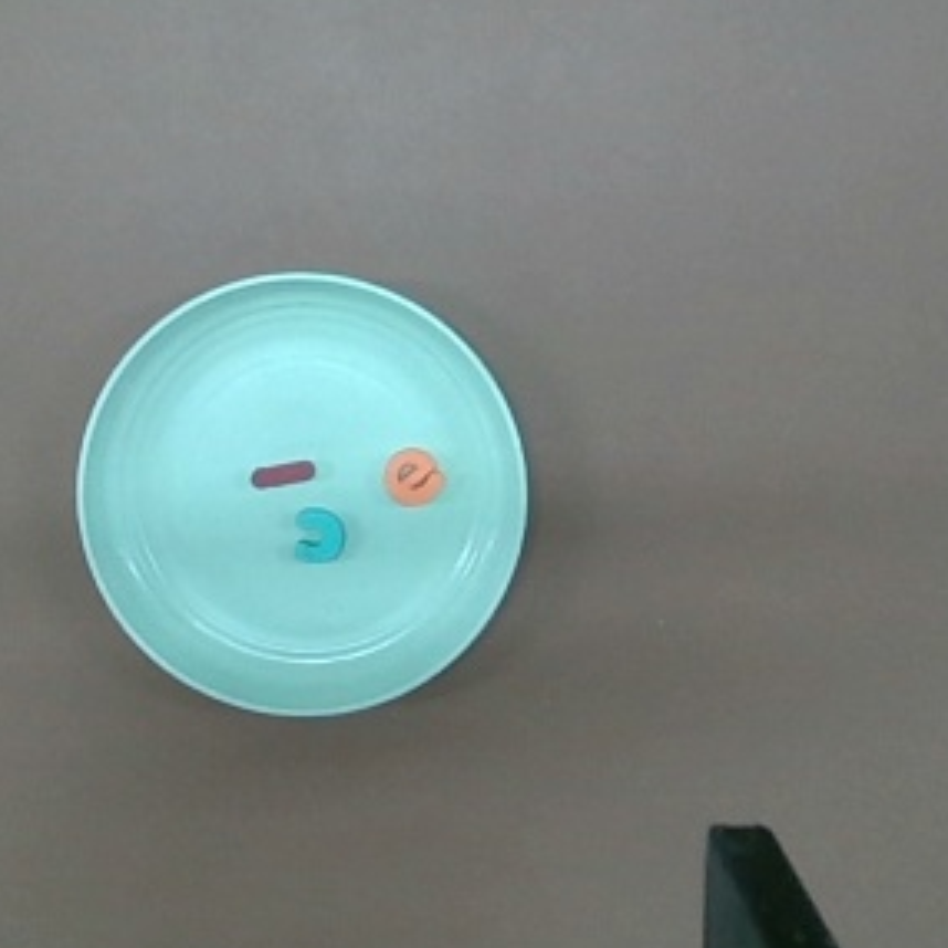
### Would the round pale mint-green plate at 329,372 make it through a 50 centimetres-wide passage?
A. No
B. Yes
B

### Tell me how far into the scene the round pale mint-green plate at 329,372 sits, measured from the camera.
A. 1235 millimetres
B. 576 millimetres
B

